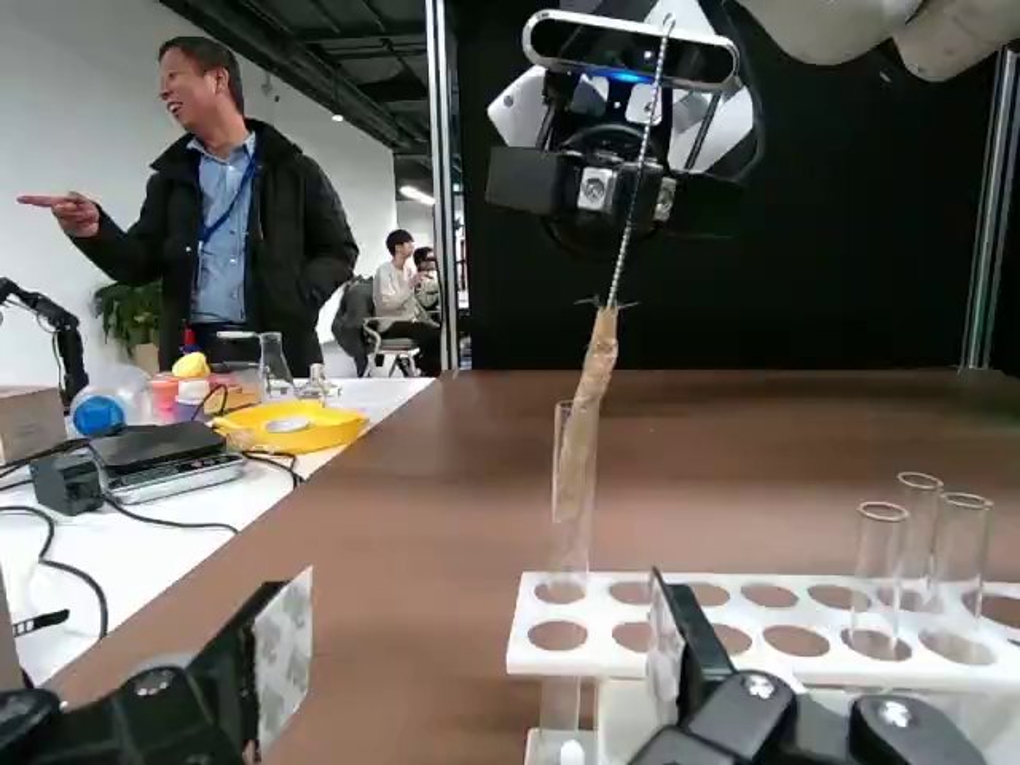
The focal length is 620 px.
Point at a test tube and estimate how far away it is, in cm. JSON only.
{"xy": [872, 636], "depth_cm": 22.9}
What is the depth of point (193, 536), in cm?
57.7
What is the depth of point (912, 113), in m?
1.242
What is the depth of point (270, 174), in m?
1.422
